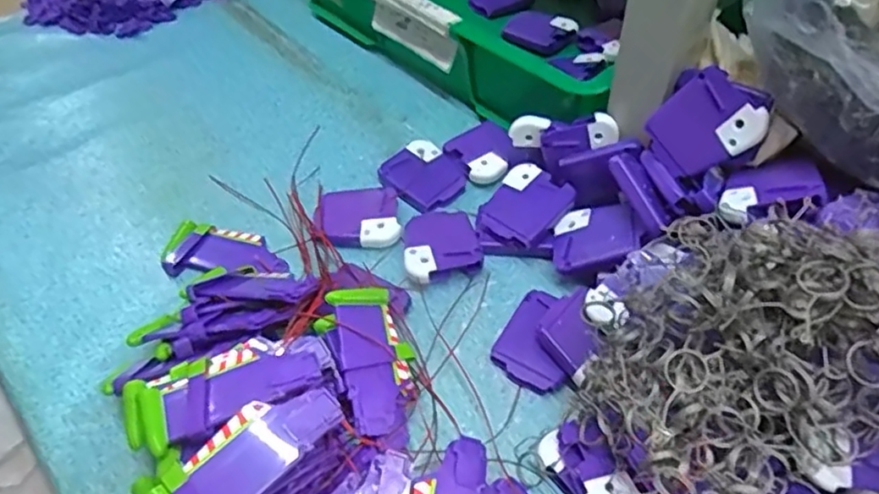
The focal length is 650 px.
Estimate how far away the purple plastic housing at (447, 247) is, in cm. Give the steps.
Endpoints: (403, 254), (483, 254)
Real span ≈ 5.6 cm
Span in pixels = 483 - 403 = 80 px
Distance from the camera = focal length · real span / span in pixels = 650 · 5.6 / 80 = 45.5 cm
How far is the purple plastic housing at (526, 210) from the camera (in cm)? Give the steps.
Endpoints: (548, 173), (495, 239)
Real span ≈ 5.9 cm
Span in pixels = √((548 - 495)² + (239 - 173)²) = 85 px
Distance from the camera = focal length · real span / span in pixels = 650 · 5.9 / 85 = 45.1 cm
